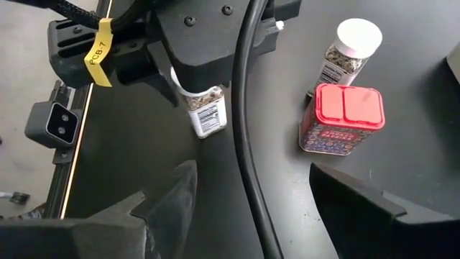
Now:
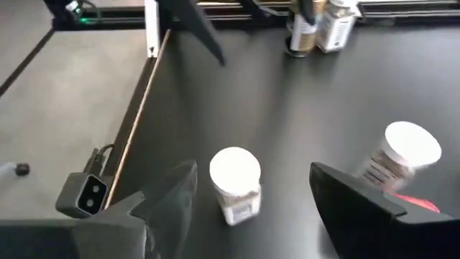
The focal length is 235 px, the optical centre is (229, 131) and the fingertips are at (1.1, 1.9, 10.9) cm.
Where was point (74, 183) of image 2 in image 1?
[40, 112]
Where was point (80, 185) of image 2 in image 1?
[47, 113]
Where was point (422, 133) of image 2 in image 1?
[368, 25]
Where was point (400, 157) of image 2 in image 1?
[349, 49]
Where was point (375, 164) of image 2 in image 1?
[328, 63]
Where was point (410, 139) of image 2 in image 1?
[359, 32]
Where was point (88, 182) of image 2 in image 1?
[55, 109]
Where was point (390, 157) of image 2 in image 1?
[341, 53]
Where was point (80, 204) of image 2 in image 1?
[51, 130]
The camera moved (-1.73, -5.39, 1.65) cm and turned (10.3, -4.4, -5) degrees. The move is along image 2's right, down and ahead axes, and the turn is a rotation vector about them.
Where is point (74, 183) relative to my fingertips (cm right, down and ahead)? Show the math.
Match in image 1: (40, 112)
Lens distortion: small
Without the rotation = (40, 112) rotated by (-10.3, 4.4, 5) degrees = (69, 139)
Shift in y = 139 - 183 = -44 px
Pixels from centre = 139 - 131 = 8 px
Depth = (focal length · move down - pixels from centre · move ahead) / shift = (235 · (-5.39) - 8 · 1.65) / (-44) = (-1266.65 - 13.2) / (-44) = -1279.85 / (-44) = 29.1 cm
Right of the camera ≈ -19.5 cm
Down from the camera ≈ 6.6 cm
Offset = (right, down, depth) - fingertips = (-19.5, 6.6, 29.1) - (1.1, 1.9, 10.9) = (-20.6, 4.7, 18.2) cm
Between the fingers? no
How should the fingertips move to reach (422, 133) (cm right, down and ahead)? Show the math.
Match in image 1: (368, 25)
Lens distortion: small
Without the rotation = (368, 25) rotated by (-10.3, 4.4, 5) degrees = (391, 81)
Shift in y = 81 - 133 = -52 px
Pixels from centre = 81 - 131 = -50 px
Depth = (focal length · move down - pixels from centre · move ahead) / shift = (235 · (-5.39) - (-50) · 1.65) / (-52) = (-1266.65 - (-82.5)) / (-52) = -1184.15 / (-52) = 22.8 cm
Right of the camera ≈ 19.0 cm
Down from the camera ≈ 0.2 cm
Offset = (right, down, depth) - fingertips = (19.0, 0.2, 22.8) - (1.1, 1.9, 10.9) = (17.9, -1.7, 11.9) cm
Between the fingers? no
